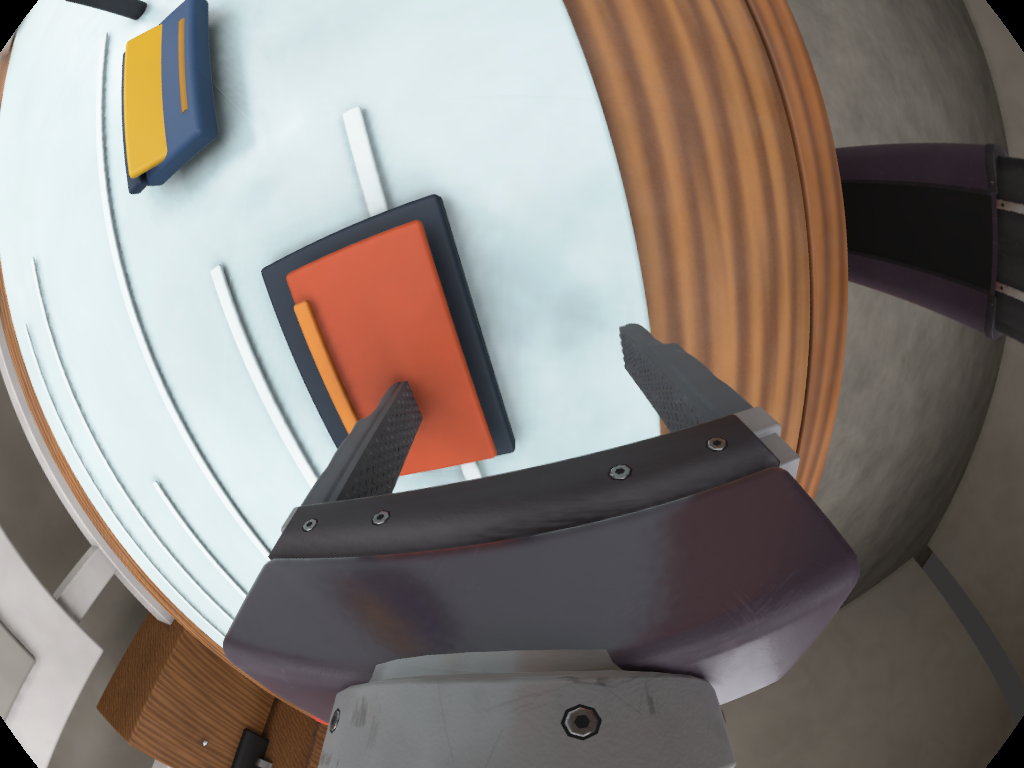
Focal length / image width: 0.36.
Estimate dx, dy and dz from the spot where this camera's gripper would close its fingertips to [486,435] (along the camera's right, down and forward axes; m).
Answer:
(-0.016, 0.033, 0.015)

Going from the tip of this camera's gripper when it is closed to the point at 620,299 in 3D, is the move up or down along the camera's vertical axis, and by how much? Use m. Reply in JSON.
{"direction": "up", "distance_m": 0.044}

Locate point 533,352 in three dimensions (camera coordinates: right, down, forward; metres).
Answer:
(0.013, -0.019, 0.218)

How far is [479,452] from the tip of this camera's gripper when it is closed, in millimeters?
52

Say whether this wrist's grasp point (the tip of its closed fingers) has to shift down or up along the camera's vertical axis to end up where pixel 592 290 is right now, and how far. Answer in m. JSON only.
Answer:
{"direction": "up", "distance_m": 0.049}

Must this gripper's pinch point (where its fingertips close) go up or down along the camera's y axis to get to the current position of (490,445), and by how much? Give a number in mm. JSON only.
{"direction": "down", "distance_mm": 39}

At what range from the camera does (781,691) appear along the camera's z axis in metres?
1.850

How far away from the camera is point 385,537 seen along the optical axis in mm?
66

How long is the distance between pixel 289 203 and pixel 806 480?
51.6 cm

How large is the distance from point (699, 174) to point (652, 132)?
0.138ft

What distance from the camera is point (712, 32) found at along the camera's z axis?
5.75 inches

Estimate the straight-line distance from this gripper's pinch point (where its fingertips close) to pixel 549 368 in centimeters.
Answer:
4.2

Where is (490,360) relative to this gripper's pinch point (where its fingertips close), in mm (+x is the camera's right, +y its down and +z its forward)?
(-15, -9, 30)

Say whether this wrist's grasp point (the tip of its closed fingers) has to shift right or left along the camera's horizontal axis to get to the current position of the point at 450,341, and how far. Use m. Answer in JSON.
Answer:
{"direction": "left", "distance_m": 0.032}

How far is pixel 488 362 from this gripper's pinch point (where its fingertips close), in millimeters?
27

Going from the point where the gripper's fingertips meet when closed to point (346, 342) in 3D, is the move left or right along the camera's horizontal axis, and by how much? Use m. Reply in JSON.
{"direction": "left", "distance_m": 0.089}

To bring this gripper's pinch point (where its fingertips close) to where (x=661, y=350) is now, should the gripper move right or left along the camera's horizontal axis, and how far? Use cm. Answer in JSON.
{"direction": "right", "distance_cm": 5.6}

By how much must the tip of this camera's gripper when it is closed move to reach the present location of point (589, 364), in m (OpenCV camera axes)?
(0.045, -0.007, 0.035)

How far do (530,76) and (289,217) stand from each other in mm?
163

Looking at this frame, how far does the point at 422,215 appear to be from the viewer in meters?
0.171
